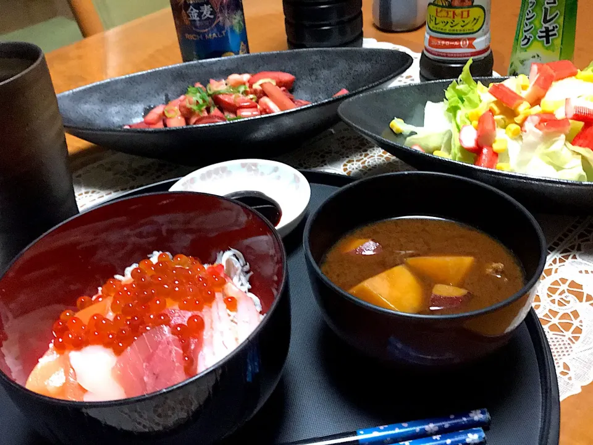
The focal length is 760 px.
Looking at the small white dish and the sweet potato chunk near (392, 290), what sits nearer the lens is the sweet potato chunk.
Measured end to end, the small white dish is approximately 83 mm.
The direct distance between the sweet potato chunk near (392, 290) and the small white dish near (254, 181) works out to 160 mm.
